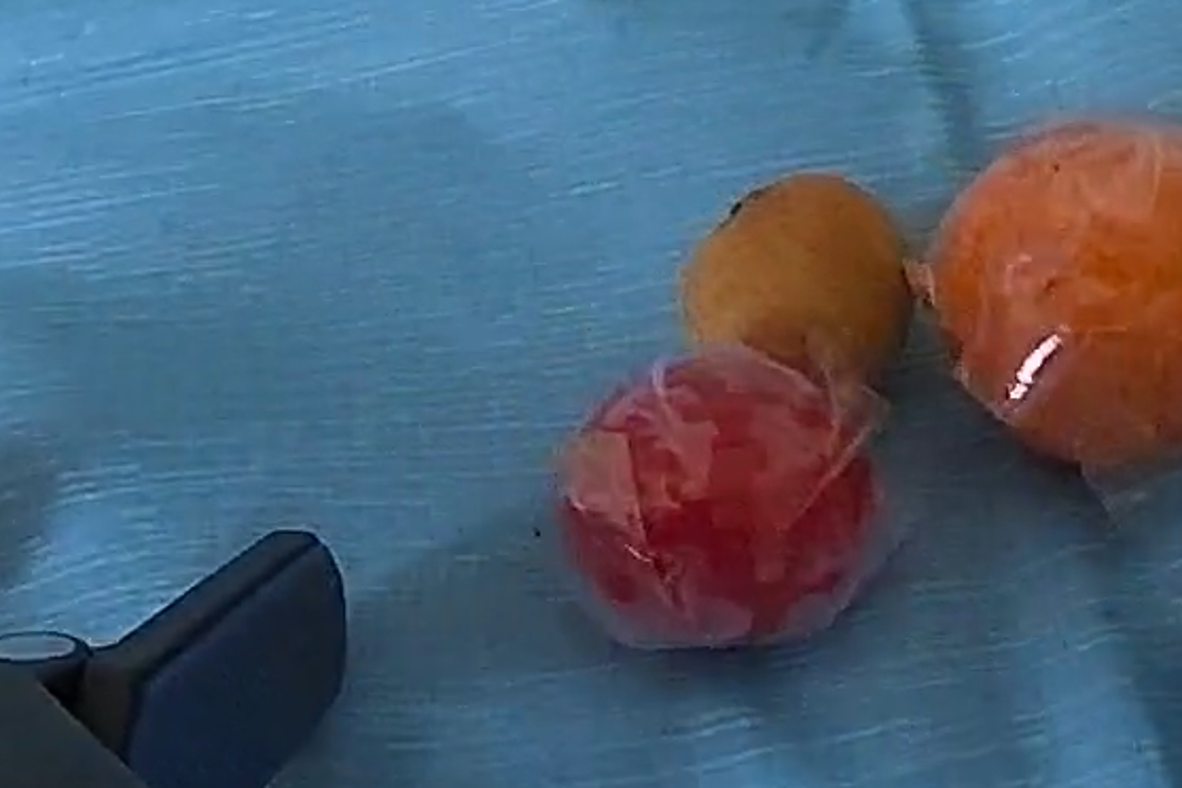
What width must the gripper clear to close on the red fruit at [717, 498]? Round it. 3 centimetres
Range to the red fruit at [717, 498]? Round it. 14 centimetres
